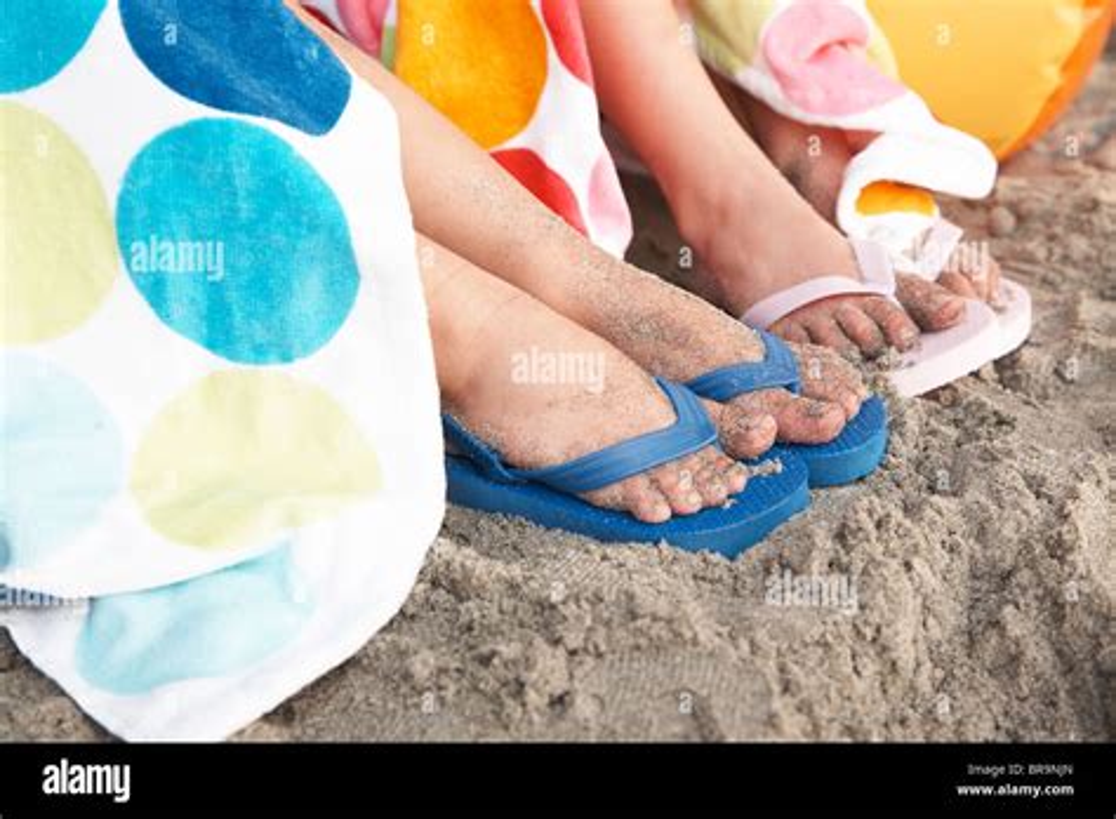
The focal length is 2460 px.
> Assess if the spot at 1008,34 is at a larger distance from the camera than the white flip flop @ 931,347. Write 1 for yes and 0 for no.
1
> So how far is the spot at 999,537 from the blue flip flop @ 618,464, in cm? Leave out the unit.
17.5
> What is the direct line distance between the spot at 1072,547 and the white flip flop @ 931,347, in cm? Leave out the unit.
17.3
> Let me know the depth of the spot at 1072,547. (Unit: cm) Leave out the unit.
109.2
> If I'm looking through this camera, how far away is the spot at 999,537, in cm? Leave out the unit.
110.6
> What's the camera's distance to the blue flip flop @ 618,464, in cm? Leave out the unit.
110.1
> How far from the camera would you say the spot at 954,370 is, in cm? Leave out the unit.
123.2
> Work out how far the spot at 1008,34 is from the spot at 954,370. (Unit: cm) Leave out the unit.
31.4
